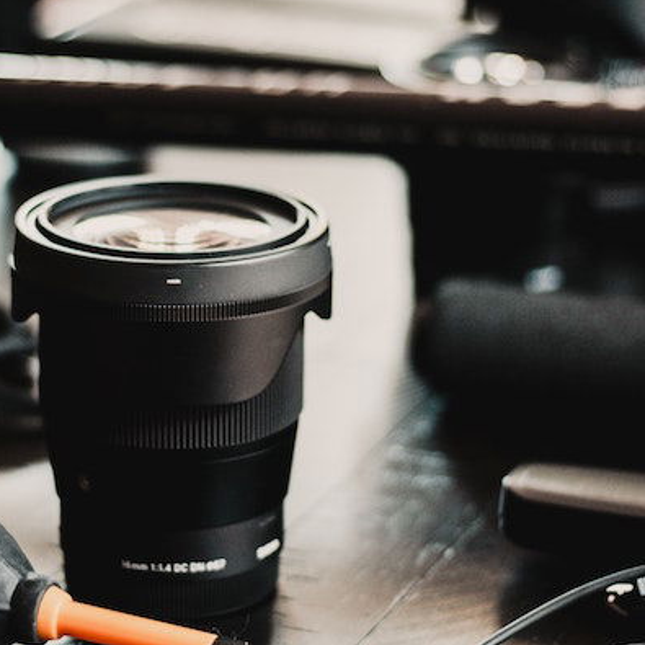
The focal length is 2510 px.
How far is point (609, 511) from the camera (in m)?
0.726
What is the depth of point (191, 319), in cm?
66.2
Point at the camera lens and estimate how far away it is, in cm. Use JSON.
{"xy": [170, 379], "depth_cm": 66.9}
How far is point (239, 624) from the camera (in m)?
0.708
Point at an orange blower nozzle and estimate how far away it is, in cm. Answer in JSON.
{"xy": [134, 632], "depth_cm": 64.4}
